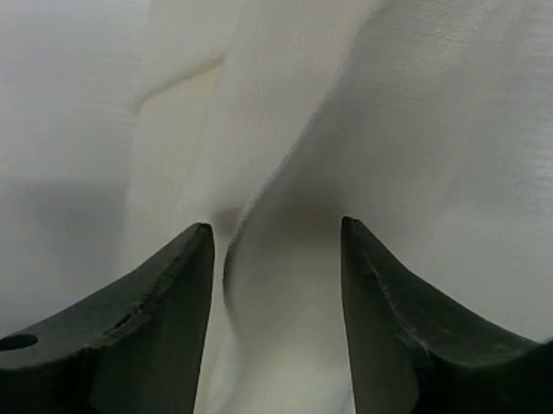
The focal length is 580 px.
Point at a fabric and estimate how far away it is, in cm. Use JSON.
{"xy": [382, 12], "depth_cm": 15.4}
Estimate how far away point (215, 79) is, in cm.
18.1
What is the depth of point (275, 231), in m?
0.185
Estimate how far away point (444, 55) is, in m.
0.160
